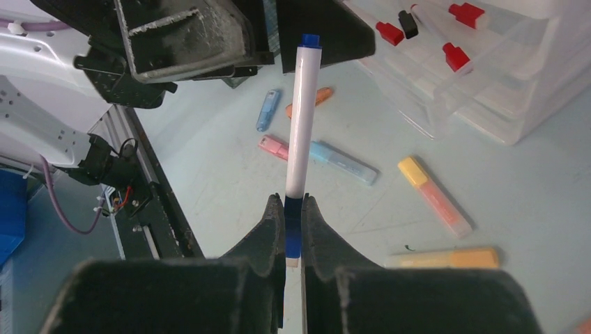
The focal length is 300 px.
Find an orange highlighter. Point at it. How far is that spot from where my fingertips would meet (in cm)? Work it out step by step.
Where the fingertips would meet: pixel (294, 201), depth ≈ 14.9 cm
Orange highlighter: pixel (409, 166), depth ≈ 38.7 cm
Ahead = object depth - fingertip depth = 38.7 - 14.9 = 23.8 cm
Right of the fingertips ≈ 14.5 cm
Down from the fingertips ≈ -1.7 cm
Distance = sqrt(ahead^2 + right^2 + down^2) = sqrt(23.8^2 + 14.5^2 + (-1.7)^2) = 27.9 cm
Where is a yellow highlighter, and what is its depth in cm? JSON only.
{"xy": [472, 257], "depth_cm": 31.8}
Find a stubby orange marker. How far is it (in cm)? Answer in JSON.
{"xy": [325, 92], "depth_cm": 50.5}
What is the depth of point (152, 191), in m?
0.620
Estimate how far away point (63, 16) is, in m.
0.220
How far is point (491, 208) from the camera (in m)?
0.341
